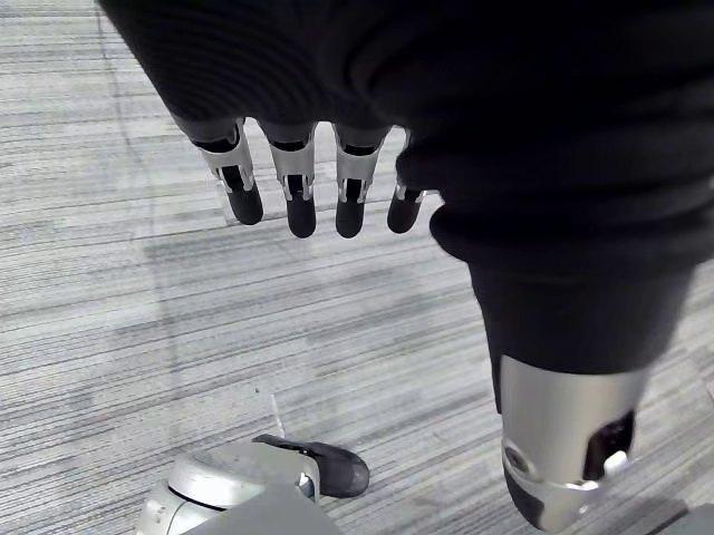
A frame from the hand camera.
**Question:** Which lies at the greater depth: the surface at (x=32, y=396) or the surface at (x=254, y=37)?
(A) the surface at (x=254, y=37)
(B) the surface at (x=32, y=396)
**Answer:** B

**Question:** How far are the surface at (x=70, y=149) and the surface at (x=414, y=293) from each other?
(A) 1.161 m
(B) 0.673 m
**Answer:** B

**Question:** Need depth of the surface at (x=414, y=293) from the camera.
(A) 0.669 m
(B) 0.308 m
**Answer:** A

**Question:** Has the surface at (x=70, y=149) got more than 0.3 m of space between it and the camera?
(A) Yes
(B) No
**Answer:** A

